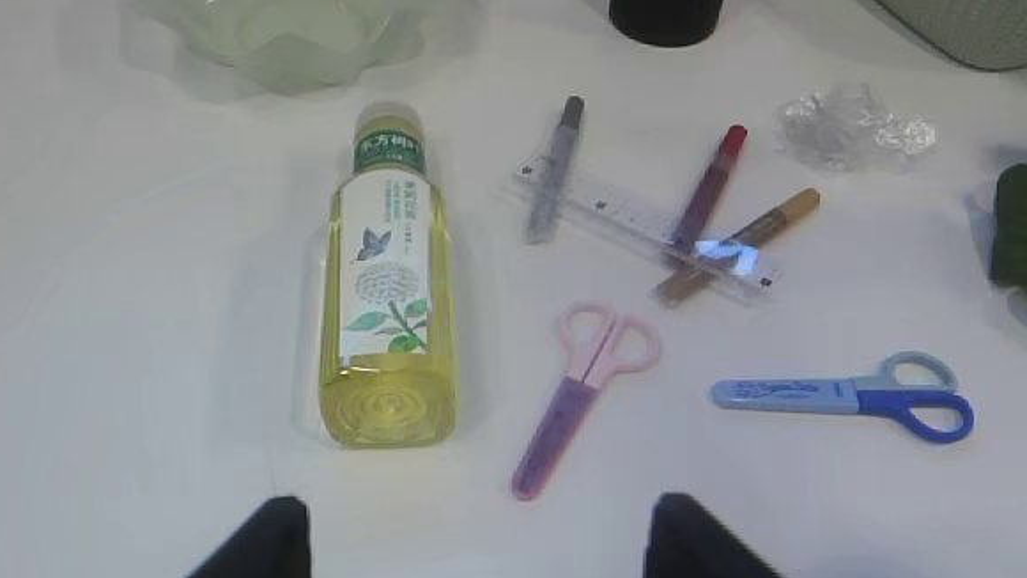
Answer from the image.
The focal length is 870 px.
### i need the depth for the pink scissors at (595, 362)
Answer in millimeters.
441 millimeters

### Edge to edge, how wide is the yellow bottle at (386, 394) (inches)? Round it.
2 inches

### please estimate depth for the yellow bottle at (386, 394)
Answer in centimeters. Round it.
37 centimeters

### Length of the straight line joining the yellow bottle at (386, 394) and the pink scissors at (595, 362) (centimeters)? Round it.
12 centimeters

